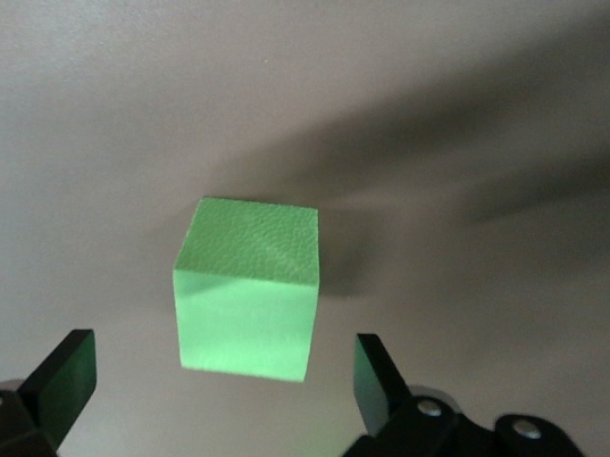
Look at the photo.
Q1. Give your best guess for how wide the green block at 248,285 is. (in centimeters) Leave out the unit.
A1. 6.1

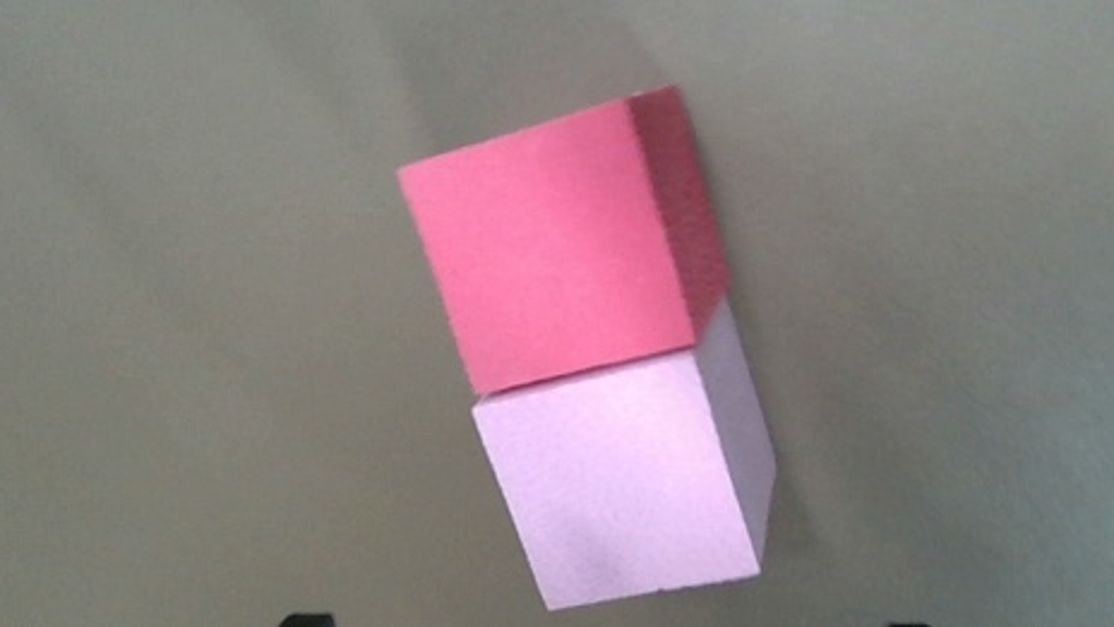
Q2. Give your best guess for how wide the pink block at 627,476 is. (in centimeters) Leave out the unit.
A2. 7.5

